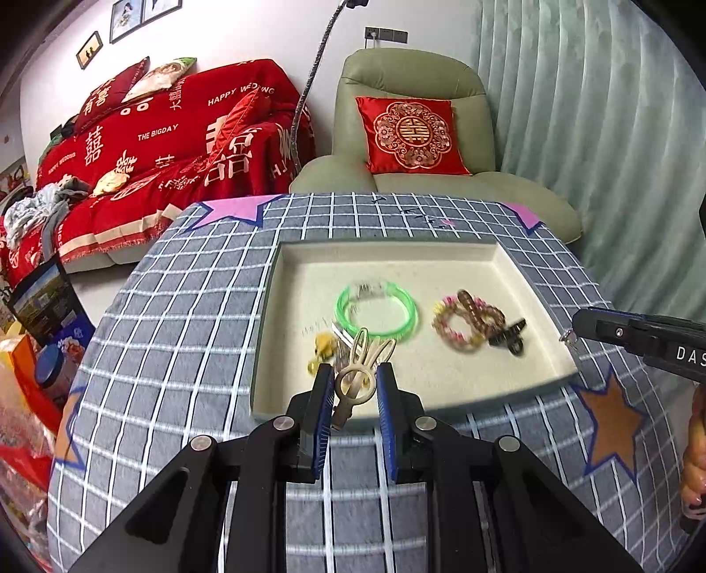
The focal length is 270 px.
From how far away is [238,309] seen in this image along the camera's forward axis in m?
0.277

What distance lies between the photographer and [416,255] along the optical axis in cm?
33.9

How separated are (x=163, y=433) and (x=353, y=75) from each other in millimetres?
1377

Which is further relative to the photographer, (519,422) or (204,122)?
(204,122)

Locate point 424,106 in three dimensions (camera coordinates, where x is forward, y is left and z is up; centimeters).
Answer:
(88.1, -27.8, 79.9)

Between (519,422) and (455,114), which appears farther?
(455,114)

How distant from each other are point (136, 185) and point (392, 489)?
4.792 feet

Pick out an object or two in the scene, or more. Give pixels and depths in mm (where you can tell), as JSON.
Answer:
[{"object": "green bangle", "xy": [377, 311]}, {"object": "cream hair clip", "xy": [360, 374]}, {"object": "tray", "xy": [265, 352], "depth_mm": 215}, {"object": "dark clip", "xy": [509, 336], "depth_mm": 237}]

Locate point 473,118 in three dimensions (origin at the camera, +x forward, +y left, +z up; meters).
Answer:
(0.974, -0.546, 0.858)

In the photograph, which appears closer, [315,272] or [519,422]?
[519,422]

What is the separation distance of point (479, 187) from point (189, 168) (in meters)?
1.177

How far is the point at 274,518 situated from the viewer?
0.041m

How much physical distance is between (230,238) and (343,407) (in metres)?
0.351

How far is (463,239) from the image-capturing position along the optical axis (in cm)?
33.3

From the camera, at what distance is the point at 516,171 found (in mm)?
1048

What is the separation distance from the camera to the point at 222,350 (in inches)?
9.38

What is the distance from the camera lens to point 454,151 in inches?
36.43

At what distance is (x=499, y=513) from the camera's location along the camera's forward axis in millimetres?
45
